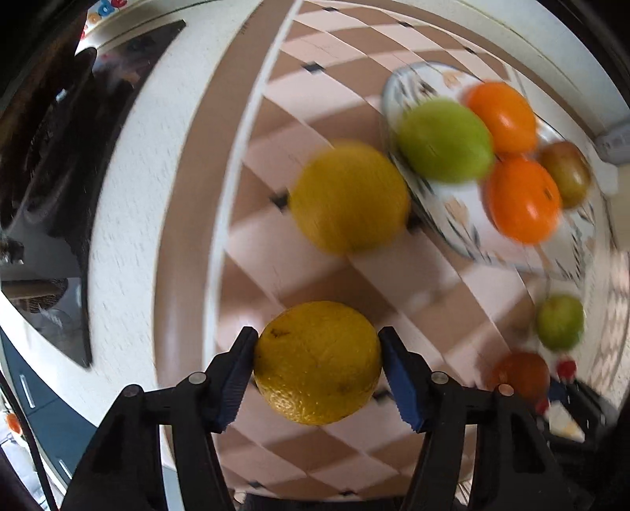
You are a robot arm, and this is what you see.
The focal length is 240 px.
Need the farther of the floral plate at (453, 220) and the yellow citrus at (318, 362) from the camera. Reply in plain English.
Between the floral plate at (453, 220) and the yellow citrus at (318, 362), the greater distance from the camera belongs to the floral plate.
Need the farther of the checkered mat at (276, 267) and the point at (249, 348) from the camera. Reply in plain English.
Between the checkered mat at (276, 267) and the point at (249, 348), the greater distance from the camera belongs to the checkered mat at (276, 267).
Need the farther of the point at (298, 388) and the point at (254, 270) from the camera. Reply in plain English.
Between the point at (298, 388) and the point at (254, 270), the greater distance from the camera belongs to the point at (254, 270).
